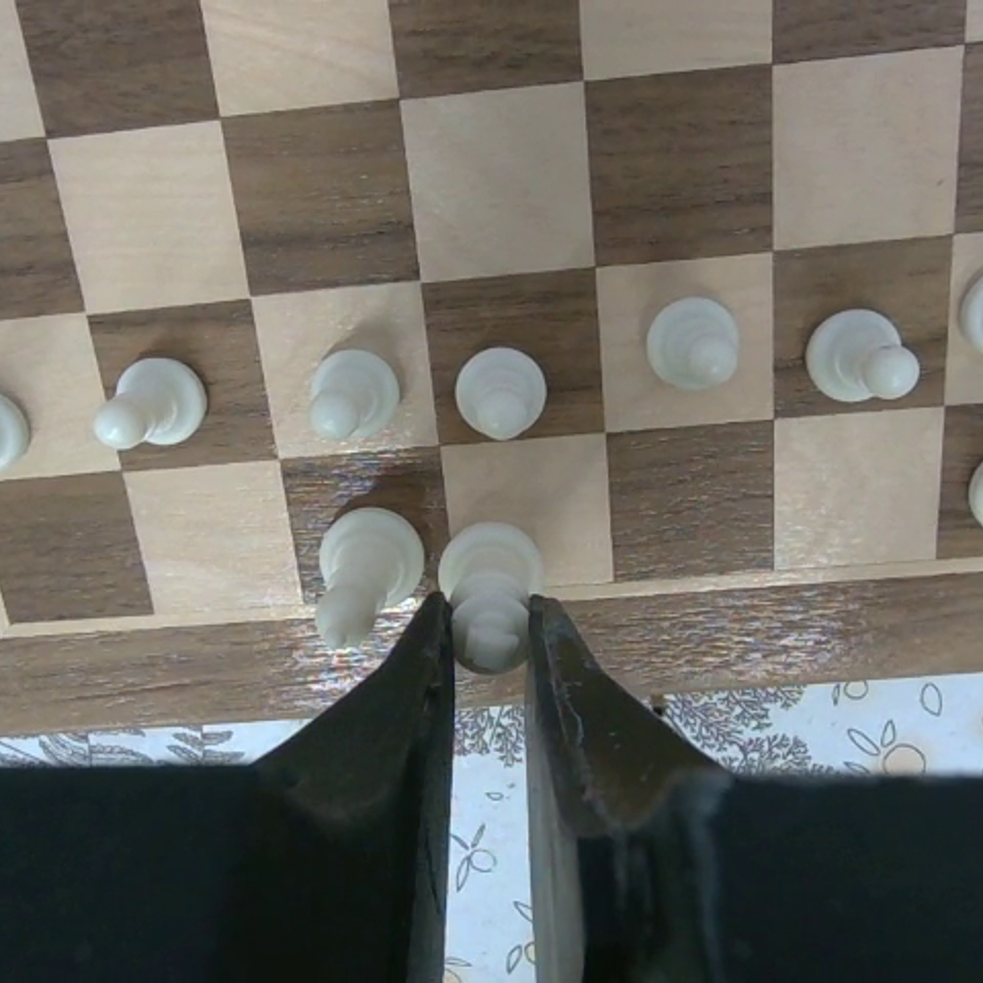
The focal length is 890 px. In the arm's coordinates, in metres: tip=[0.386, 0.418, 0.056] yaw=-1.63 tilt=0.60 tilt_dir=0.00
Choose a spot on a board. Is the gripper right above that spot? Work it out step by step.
Board: pixel (240, 185)
Spot straight below the gripper: (495, 610)
Gap right in the picture ≈ -0.044 m
Gap up in the picture ≈ 0.070 m
Picture right, in the arm's axes = (cos(yaw), sin(yaw)) = (cos(-1.63), sin(-1.63)) = (-0.059, -0.998)
Picture up, in the arm's axes = (-sin(yaw), cos(yaw)) = (0.998, -0.059)
Move = gap right × picture right + gap up × picture up = -0.044 × (-0.059, -0.998) + 0.070 × (0.998, -0.059) = (0.072, 0.040) m
New position = tip + move = (0.386, 0.418) + (0.072, 0.040) = (0.458, 0.458) m
Length of the move = √(0.072² + 0.040²) = 0.082 m
Lined up (within 0.02 m)? 0.082 ≥ 0.02, so no
